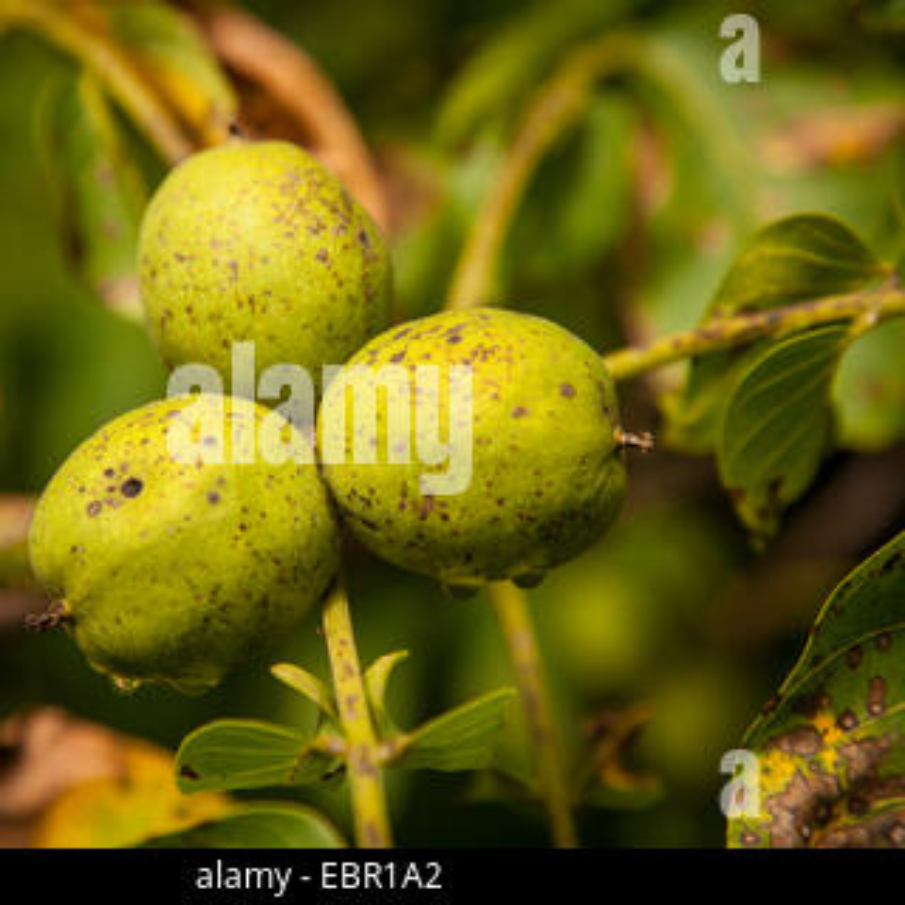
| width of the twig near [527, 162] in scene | 6 mm |
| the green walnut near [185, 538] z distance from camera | 246 mm |
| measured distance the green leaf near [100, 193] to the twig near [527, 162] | 82 mm |
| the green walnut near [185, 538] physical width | 42 mm |
